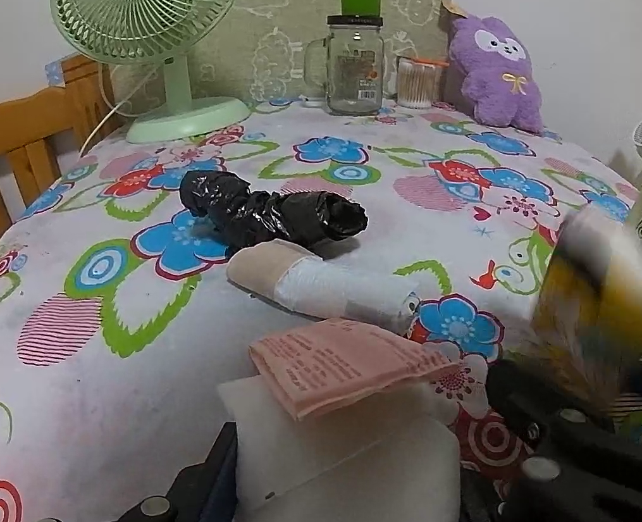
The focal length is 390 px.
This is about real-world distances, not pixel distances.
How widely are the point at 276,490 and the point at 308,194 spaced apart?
15.5 cm

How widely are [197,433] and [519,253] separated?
0.690ft

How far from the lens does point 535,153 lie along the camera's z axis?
0.420 meters

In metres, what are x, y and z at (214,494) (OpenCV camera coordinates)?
(-0.025, 0.051, 0.074)

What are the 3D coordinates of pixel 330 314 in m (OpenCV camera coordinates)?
(0.004, 0.023, 0.167)

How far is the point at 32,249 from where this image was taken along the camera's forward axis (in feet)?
0.826

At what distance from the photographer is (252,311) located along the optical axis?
7.22 inches

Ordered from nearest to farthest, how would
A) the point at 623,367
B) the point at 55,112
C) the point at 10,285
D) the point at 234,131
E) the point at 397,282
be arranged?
the point at 623,367 < the point at 397,282 < the point at 10,285 < the point at 234,131 < the point at 55,112

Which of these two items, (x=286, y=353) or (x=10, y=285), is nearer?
(x=286, y=353)

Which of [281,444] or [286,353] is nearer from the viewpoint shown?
[281,444]

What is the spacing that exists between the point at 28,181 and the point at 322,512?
783mm

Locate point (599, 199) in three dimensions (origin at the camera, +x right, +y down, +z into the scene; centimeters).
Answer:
(28.0, -7.7, 32.1)

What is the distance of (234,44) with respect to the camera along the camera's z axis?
21.88 inches

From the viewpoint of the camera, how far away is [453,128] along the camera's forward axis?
1.549ft

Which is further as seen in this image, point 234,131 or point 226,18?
point 226,18

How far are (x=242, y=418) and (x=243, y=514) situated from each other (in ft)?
0.092

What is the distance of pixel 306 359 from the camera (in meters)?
0.111

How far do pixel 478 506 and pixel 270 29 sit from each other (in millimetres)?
659

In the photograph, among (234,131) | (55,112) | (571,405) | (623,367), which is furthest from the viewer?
(55,112)

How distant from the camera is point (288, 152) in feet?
1.223

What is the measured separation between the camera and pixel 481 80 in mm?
504

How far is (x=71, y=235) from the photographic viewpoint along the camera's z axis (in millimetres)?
261

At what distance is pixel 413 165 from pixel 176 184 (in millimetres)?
210
